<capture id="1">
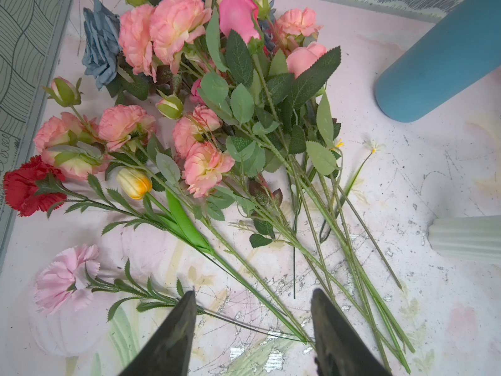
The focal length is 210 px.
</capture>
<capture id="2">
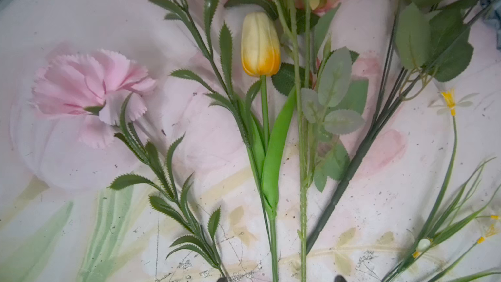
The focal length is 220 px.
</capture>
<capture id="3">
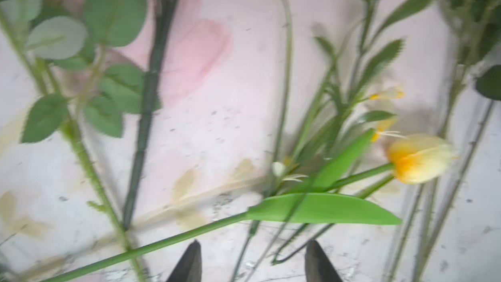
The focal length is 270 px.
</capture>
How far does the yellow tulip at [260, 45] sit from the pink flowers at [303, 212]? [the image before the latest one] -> Approximately 13 centimeters.
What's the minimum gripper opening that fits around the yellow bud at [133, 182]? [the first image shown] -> 4 centimeters, roughly.
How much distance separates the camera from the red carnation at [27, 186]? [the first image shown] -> It's roughly 24 centimeters from the lens.
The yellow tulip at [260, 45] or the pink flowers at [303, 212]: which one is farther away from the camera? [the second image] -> Probably the pink flowers.
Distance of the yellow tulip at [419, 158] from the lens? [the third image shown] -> Its depth is about 20 centimeters.
